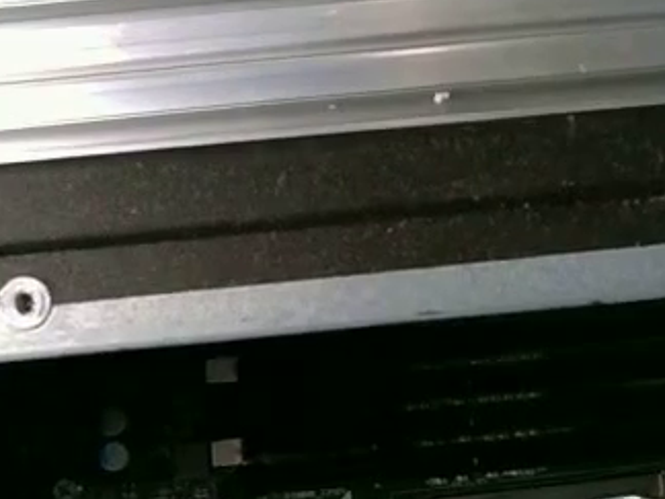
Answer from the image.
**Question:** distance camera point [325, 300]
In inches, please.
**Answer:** around 3.0 in

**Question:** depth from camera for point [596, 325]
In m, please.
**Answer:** around 0.222 m

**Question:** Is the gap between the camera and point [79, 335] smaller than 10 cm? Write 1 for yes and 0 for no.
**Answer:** 1

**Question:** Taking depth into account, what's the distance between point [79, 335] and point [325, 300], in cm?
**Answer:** around 2.3 cm

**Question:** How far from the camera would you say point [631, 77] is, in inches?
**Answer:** around 10.1 in

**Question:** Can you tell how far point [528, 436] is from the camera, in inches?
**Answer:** around 8.6 in

